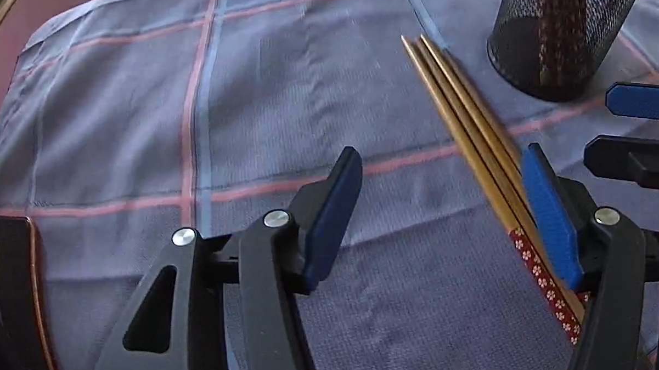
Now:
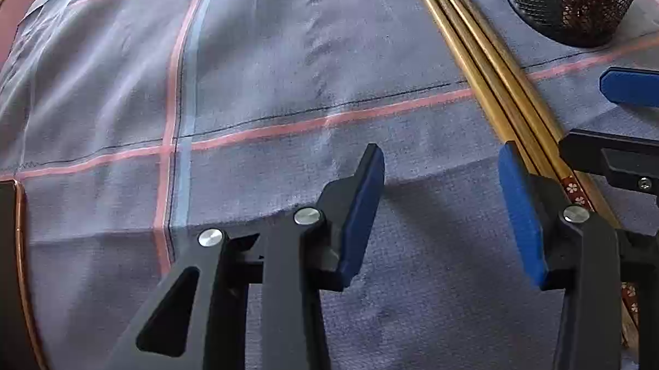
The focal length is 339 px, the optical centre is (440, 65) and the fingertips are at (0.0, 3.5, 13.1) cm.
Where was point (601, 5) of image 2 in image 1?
[574, 63]
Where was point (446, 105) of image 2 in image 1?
[436, 161]
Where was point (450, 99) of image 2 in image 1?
[439, 156]
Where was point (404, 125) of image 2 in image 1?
[400, 179]
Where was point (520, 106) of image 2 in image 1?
[500, 160]
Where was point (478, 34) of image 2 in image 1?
[462, 94]
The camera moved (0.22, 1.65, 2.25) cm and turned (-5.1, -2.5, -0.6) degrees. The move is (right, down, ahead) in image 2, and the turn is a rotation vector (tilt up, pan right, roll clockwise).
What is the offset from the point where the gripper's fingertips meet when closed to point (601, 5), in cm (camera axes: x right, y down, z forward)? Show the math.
In image 1: (574, 63)
Lens distortion: too large to triangulate
Depth by eye ≈ 16.8 cm
Right of the camera ≈ 8.8 cm
Down from the camera ≈ -3.3 cm
Offset = (right, down, depth) − fingertips = (8.8, -3.3, 16.8) − (0.0, 3.5, 13.1) = (8.8, -6.8, 3.7) cm
Between the fingers? no
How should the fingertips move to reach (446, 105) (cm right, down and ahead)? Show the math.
In image 1: (436, 161)
Lens distortion: too large to triangulate
Depth by eye ≈ 15.3 cm
Right of the camera = (x − centre x) × depth ÷ focal length = (446 − 440) × 15.3 ÷ 339 = 0.3 cm
Down from the camera = (y − centre y) × depth ÷ focal length = (105 − 65) × 15.3 ÷ 339 = 1.8 cm
Offset = (right, down, depth) − fingertips = (0.3, 1.8, 15.3) − (0.0, 3.5, 13.1) = (0.3, -1.7, 2.2) cm
Between the fingers? no
